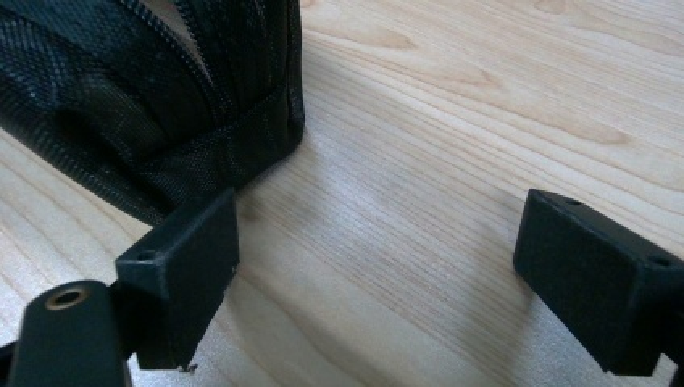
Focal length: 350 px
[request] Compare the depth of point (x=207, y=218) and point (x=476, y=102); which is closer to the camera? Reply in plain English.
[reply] That's point (x=207, y=218).
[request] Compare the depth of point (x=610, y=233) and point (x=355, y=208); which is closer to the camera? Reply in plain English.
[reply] That's point (x=610, y=233).
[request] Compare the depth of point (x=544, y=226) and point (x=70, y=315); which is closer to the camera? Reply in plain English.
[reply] That's point (x=70, y=315).
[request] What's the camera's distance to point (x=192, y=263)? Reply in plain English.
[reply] 6.6 cm or so.
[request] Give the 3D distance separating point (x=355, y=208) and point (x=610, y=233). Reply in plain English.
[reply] That's roughly 6.3 cm.
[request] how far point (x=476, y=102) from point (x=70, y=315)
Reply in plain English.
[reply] I get 12.8 cm.
